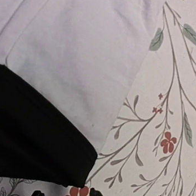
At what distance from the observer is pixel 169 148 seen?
136mm

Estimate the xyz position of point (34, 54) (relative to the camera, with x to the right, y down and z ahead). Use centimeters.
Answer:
(-3.5, -2.5, 10.0)

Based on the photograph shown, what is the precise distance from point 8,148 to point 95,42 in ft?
0.263

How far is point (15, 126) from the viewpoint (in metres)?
0.089

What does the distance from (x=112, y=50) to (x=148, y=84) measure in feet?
0.118

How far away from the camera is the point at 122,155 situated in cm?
12.4

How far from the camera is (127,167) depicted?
12.5cm

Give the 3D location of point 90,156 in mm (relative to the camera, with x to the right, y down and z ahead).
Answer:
(-3, 32, 101)

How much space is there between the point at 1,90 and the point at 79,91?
0.143 ft

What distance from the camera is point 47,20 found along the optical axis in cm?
10.4

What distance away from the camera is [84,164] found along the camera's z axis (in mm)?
98

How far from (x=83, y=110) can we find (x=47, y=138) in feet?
0.094

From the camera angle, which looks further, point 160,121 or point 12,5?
point 160,121

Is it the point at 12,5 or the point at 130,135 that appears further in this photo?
the point at 130,135

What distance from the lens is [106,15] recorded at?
0.384 feet

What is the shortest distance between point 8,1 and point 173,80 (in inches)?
5.09

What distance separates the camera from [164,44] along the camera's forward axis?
0.454ft

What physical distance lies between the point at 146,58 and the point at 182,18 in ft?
0.193

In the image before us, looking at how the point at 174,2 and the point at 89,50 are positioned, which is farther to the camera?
the point at 174,2

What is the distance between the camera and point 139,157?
128mm

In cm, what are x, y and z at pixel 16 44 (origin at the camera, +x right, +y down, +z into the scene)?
(-4.5, -3.1, 9.7)
